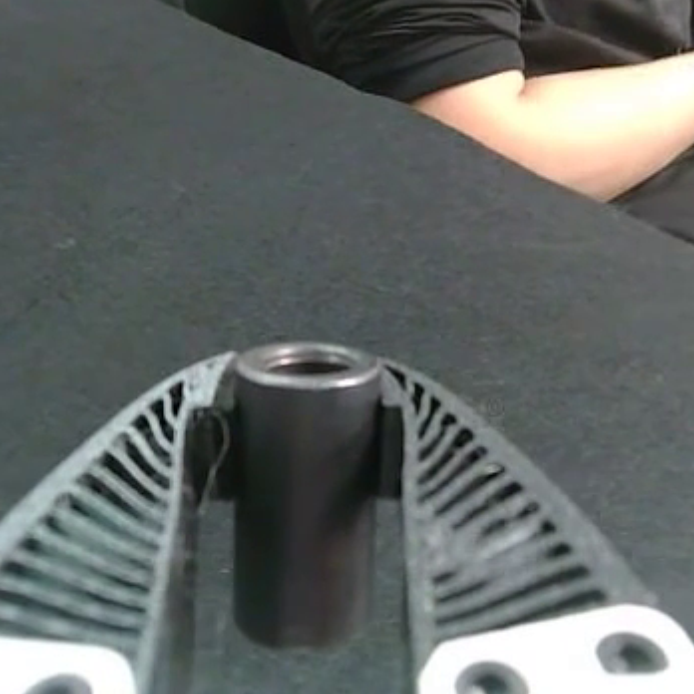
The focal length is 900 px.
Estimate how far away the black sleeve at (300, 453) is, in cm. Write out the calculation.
Real span ≈ 4.2 cm
Opposite edges: (300, 344), (300, 647)
Span in pixels = 647 − 344 = 303 px
Distance = focal length × real span / span in pixels = 900 × 4.2 / 303 = 12.5 cm
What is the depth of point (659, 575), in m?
0.254
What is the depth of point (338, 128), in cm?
42.0
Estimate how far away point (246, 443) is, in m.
0.123
